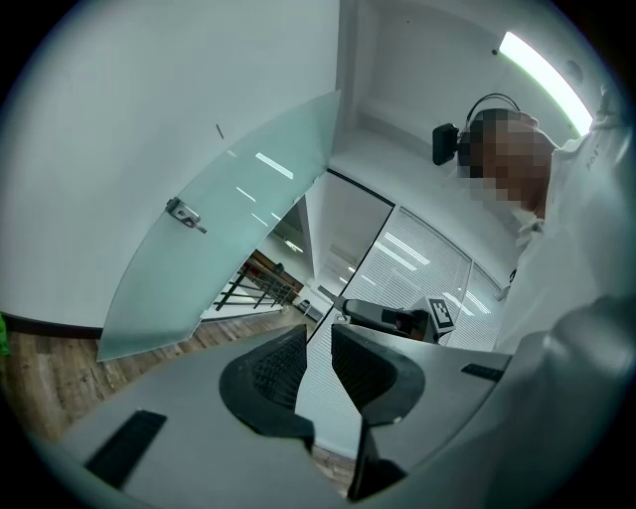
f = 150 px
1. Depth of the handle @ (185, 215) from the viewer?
~52.2 centimetres
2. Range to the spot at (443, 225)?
~138.0 centimetres
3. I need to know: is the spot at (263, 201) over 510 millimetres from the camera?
Yes
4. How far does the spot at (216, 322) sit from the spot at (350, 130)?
~326.1 centimetres
